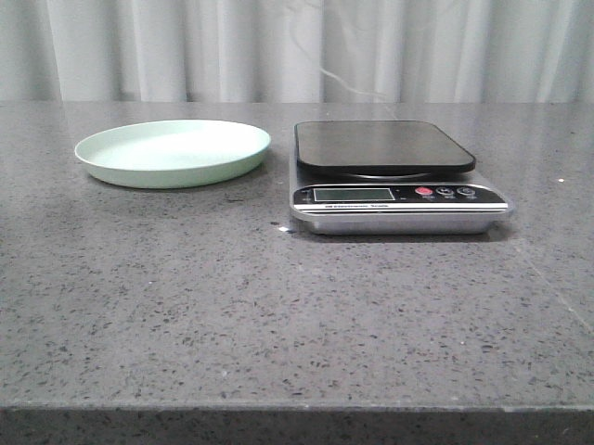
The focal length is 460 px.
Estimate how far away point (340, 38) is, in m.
0.80
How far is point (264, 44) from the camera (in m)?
0.81
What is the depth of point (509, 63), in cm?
80.3
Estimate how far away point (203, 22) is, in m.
0.78
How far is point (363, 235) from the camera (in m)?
0.30
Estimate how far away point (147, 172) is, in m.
0.36
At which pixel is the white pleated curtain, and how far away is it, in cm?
(300, 51), 73.6 cm
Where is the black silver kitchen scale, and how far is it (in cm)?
(370, 188), 32.6 cm
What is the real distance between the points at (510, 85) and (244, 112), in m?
0.47
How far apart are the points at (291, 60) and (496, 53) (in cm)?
36.0
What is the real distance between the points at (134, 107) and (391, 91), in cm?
46.1
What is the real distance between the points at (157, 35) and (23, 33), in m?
0.24
